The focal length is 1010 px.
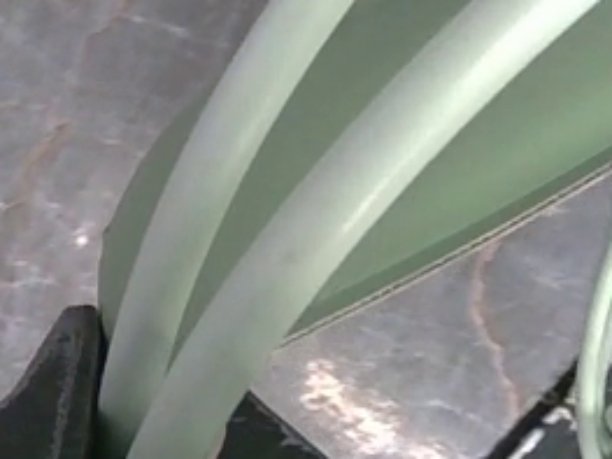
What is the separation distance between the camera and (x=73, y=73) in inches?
13.59

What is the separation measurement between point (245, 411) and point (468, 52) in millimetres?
42

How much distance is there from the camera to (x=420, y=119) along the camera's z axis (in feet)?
0.275

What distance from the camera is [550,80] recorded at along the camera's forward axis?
107 mm

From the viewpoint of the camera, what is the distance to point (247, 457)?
92mm

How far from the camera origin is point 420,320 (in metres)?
0.365

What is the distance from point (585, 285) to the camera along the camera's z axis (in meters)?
0.366

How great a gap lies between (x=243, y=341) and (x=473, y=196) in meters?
0.031

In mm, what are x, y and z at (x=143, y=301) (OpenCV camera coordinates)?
(-17, 8, 105)

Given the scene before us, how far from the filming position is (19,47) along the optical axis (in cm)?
34.3

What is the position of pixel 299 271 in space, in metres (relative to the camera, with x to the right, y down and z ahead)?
(-0.001, 0.004, 0.087)

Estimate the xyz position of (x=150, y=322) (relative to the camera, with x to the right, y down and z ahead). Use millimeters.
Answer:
(-17, 10, 105)

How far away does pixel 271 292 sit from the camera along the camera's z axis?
0.291 ft

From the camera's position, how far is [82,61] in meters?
0.345
